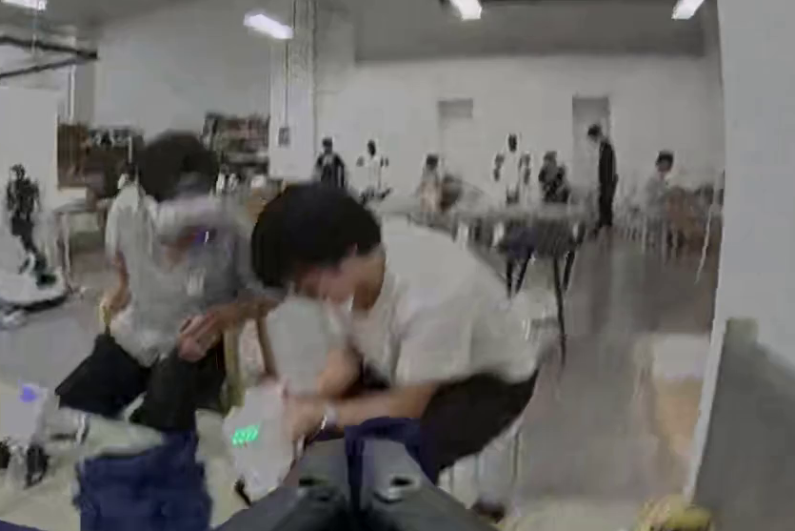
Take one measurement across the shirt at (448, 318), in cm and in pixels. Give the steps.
True size ~ 30.2 cm
Edges: (414, 383), (480, 259)
Size in the image = sqrt((480 - 414)**2 + (383 - 259)**2) = 140 px
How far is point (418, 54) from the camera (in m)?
8.73
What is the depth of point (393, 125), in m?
8.97
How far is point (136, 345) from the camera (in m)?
1.52
